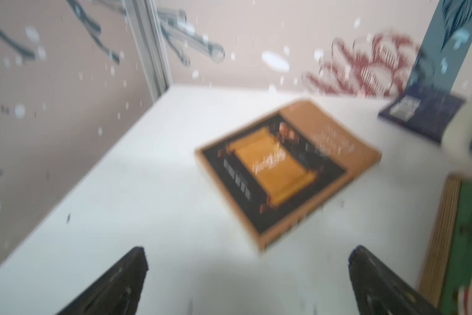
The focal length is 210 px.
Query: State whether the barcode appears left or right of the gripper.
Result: Looks like right.
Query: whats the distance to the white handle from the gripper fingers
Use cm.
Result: About 16.9 centimetres straight-line.
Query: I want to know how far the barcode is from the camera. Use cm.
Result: The camera is 37.3 centimetres from the barcode.
